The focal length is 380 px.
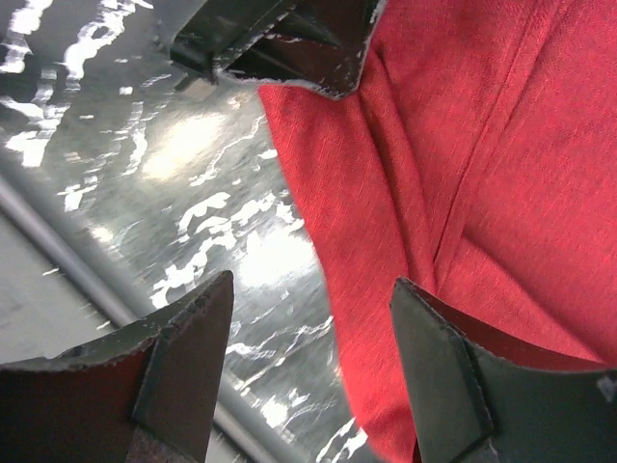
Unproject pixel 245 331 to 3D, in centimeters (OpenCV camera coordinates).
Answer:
(-4.3, 6.1, 24.1)

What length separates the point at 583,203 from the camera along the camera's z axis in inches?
7.46

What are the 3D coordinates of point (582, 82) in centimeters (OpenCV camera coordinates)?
(12.5, -7.1, 17.3)

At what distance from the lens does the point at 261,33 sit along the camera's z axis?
101 millimetres

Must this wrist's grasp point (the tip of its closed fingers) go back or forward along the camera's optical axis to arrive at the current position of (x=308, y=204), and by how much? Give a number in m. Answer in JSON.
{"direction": "forward", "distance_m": 0.041}

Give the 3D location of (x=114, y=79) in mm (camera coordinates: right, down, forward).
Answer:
(-110, -87, 207)

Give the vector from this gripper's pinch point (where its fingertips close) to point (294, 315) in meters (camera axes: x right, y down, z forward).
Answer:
(-0.009, 0.030, 0.083)

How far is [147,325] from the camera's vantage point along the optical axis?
3.68 inches

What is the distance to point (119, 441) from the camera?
6.8 cm

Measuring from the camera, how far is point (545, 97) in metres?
0.18

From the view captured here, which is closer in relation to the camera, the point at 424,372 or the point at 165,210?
the point at 424,372

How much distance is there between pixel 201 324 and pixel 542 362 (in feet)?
0.28

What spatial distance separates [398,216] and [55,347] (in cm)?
25.2

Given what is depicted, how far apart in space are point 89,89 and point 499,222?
0.24 m

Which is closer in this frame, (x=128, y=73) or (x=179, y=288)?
(x=128, y=73)

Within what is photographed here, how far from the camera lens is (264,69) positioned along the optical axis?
0.445 ft

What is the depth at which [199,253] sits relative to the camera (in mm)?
230

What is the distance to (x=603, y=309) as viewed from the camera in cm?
20.3

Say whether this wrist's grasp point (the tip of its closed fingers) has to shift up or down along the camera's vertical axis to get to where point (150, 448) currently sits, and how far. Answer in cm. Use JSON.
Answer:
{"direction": "down", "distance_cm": 2.5}

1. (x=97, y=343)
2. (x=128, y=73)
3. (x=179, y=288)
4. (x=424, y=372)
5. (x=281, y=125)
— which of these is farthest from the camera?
(x=179, y=288)

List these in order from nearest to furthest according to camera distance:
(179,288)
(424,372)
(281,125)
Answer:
(424,372) < (281,125) < (179,288)

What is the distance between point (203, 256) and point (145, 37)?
0.12m

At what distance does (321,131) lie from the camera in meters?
0.18

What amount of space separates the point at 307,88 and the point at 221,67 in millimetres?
55

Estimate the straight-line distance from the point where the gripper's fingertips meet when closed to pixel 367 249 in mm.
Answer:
52

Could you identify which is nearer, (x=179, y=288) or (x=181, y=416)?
(x=181, y=416)

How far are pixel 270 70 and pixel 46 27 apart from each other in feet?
0.51
